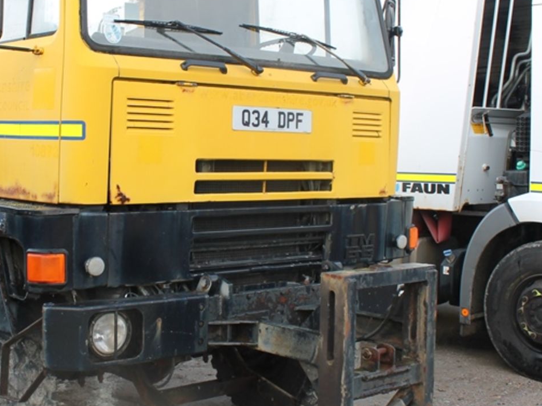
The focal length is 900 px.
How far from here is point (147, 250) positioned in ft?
11.4

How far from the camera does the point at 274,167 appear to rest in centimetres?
394

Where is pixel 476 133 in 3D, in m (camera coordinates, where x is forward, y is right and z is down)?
(6.72, 1.49, -0.51)

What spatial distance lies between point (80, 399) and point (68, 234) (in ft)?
7.96

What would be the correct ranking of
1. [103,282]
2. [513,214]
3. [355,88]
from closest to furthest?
[103,282] → [355,88] → [513,214]

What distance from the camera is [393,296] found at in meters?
4.02

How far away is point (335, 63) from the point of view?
4.24 meters

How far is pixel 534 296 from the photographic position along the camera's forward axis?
20.3 ft

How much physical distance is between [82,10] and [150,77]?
1.21 ft

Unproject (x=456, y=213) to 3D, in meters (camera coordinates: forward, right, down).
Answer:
(6.92, 1.38, 0.08)

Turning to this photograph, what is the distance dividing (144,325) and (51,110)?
0.91m

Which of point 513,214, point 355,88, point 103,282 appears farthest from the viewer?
point 513,214

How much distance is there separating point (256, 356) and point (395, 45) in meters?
2.64

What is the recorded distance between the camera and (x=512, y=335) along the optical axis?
6312 mm

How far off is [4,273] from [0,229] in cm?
27

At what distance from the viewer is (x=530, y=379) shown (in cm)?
625

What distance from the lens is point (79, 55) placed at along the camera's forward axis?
3.36 meters

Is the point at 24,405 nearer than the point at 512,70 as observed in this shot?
Yes

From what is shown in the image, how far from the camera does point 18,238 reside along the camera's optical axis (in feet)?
10.9

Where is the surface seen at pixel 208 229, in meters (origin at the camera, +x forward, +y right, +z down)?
(3.72, -0.26, 0.11)

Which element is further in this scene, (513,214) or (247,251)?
(513,214)

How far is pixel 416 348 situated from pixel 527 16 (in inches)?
156
